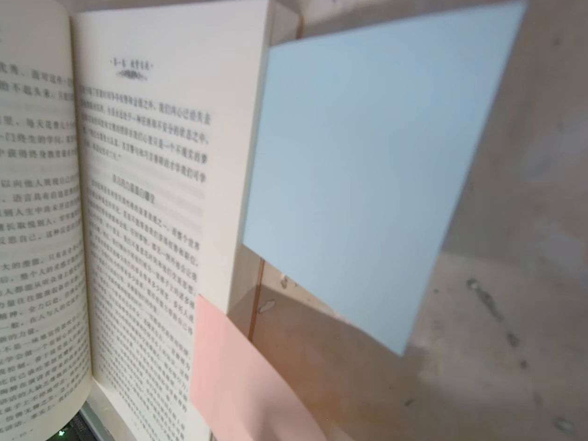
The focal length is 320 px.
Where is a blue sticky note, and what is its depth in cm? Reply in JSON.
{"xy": [378, 97], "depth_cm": 6.7}
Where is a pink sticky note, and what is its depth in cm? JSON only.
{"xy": [257, 417], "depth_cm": 10.1}
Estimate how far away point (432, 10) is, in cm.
6.3
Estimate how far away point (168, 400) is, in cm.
15.0
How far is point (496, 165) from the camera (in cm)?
6.2
